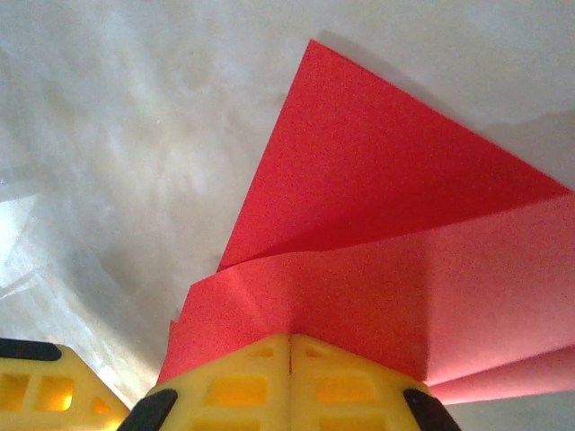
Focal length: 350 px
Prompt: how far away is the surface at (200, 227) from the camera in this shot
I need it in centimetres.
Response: 10.5 centimetres.

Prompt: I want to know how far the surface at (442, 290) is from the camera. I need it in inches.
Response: 2.6 inches.

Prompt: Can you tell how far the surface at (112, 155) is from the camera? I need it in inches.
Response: 4.7 inches.

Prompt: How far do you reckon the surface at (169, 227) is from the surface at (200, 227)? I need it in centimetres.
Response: 1.6 centimetres.

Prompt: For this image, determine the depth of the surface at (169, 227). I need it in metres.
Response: 0.114 metres.

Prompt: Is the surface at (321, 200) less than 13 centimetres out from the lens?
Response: Yes.

